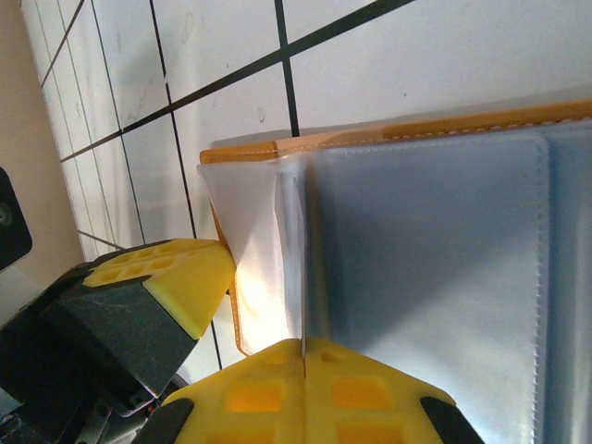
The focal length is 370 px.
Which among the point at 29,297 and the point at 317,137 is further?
the point at 29,297

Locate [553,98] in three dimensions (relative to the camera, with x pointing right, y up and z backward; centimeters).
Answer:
(4.9, 2.4, -6.8)

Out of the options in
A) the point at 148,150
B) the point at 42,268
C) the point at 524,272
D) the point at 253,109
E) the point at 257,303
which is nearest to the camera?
the point at 524,272

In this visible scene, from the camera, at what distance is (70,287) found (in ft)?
0.543

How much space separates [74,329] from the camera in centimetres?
14.8

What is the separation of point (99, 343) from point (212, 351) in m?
0.092

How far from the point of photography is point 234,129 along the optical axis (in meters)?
0.154

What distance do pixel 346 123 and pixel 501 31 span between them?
0.148 ft

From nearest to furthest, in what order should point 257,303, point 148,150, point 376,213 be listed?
point 376,213
point 257,303
point 148,150

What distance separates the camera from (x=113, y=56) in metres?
0.248

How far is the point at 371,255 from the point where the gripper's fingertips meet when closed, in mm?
35

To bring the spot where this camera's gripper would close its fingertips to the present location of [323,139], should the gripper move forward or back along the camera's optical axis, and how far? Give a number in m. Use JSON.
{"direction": "forward", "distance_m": 0.023}

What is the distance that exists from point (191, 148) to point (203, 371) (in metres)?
0.156

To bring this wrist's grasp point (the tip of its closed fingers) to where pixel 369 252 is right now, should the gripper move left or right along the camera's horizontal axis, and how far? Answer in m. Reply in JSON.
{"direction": "right", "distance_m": 0.020}

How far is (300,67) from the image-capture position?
0.117 m

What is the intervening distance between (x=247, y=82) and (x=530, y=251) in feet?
0.366

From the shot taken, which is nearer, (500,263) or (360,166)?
(500,263)

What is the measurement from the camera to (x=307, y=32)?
0.111 metres

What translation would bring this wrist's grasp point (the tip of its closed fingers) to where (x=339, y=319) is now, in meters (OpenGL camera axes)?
(0.013, 0.002, -0.032)

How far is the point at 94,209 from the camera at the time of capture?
405 mm

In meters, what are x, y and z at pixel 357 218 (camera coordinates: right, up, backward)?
(0.018, 0.002, -0.108)

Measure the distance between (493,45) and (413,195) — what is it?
0.117 feet

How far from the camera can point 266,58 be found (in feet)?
0.422

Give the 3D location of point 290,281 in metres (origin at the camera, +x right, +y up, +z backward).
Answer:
(-0.002, -0.021, -0.140)

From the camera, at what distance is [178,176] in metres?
0.209

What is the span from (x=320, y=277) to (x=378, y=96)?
0.062 metres

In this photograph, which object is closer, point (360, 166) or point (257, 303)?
point (360, 166)
